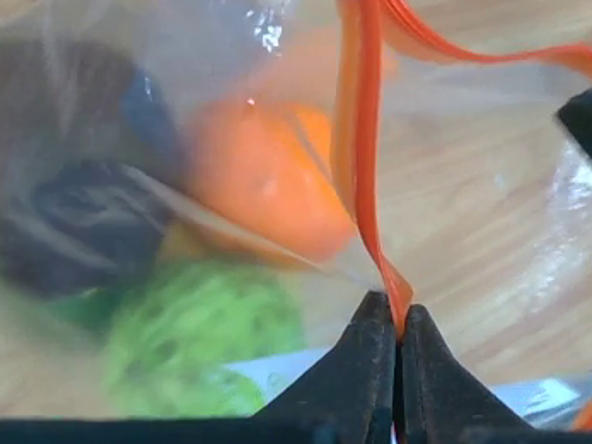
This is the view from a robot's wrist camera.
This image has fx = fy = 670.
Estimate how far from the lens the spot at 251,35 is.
0.41 m
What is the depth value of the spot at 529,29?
0.50 m
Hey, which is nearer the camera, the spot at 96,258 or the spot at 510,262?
the spot at 96,258
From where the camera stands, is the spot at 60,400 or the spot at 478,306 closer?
the spot at 60,400
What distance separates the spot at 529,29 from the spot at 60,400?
0.41 m
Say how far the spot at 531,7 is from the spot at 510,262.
0.20 m
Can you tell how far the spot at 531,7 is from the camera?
0.50 m
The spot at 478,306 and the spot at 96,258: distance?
0.26 m
